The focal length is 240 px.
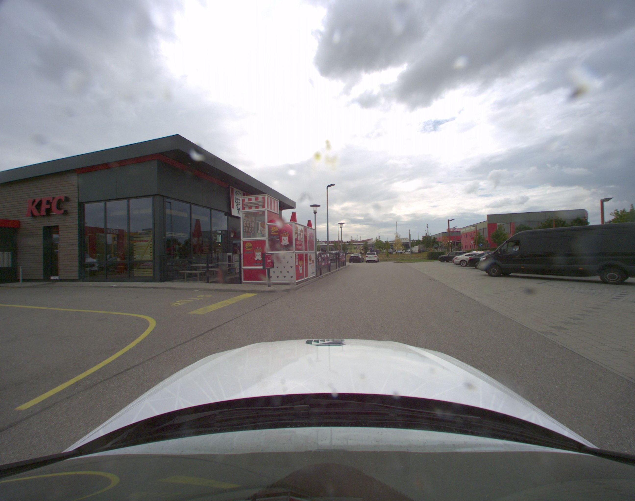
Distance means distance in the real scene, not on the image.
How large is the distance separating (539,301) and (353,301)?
543 centimetres

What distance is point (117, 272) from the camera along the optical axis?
18207mm

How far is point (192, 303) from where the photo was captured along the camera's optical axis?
22.8 ft

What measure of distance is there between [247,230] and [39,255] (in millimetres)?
12261

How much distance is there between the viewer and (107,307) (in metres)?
6.54

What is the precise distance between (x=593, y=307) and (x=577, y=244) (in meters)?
7.05

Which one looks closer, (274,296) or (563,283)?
(274,296)

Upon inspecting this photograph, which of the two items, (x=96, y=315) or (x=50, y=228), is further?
(x=50, y=228)

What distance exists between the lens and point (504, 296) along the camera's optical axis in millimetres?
7849

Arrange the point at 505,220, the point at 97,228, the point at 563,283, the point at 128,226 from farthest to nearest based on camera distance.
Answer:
1. the point at 505,220
2. the point at 97,228
3. the point at 128,226
4. the point at 563,283

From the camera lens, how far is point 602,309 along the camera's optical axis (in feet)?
19.4

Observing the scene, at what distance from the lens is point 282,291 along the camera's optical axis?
8601 millimetres

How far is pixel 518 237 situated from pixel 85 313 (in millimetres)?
18267

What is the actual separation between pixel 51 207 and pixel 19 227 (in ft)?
9.95

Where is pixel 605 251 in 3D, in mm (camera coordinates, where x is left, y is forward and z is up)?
(-12403, 10400, -98)

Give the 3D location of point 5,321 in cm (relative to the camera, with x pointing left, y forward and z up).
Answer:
(736, 552, -165)

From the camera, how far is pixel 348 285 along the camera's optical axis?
10229 mm

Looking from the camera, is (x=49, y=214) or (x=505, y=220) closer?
(x=49, y=214)

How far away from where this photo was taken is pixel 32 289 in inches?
424

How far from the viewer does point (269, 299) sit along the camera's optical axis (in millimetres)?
7342

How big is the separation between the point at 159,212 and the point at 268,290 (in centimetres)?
721

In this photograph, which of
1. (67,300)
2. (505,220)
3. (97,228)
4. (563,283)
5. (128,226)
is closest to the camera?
(67,300)

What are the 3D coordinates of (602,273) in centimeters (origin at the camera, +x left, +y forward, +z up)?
(-1233, 1045, -107)
